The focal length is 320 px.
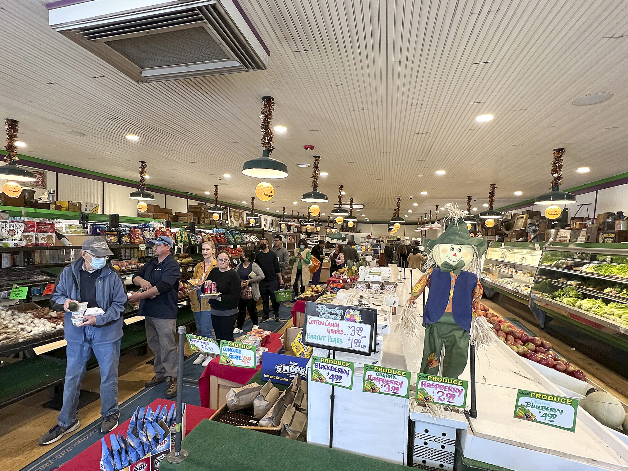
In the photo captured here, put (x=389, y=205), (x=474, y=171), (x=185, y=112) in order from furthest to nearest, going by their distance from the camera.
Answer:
(x=389, y=205), (x=474, y=171), (x=185, y=112)

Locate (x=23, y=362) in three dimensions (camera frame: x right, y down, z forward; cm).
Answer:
(-350, 153, 365)

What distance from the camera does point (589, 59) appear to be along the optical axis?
12.5 feet

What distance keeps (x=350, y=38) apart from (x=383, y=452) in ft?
11.9

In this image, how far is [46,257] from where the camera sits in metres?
4.26

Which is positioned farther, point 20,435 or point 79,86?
point 79,86

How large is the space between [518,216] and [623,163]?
16.7 feet

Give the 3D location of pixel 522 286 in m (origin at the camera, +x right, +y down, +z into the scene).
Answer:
(5.50, 1.39, 8.87)

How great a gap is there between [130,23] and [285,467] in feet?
11.4

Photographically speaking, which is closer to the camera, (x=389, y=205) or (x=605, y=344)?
(x=605, y=344)

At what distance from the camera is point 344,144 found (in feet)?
23.7

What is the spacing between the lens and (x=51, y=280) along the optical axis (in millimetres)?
3733

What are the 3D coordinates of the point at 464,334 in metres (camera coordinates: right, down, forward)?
(0.82, 0.55, 1.81)

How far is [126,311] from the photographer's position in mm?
4667

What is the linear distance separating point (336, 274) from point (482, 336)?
19.6 ft

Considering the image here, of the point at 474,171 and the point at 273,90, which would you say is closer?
the point at 273,90

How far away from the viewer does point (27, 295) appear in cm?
346

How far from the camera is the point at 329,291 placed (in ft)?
19.5

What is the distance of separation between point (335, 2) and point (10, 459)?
479 centimetres

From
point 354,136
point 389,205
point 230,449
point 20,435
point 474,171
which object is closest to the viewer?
point 230,449

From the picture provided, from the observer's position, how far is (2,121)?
20.5 ft

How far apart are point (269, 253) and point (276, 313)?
1389 mm

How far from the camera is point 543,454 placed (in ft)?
4.84
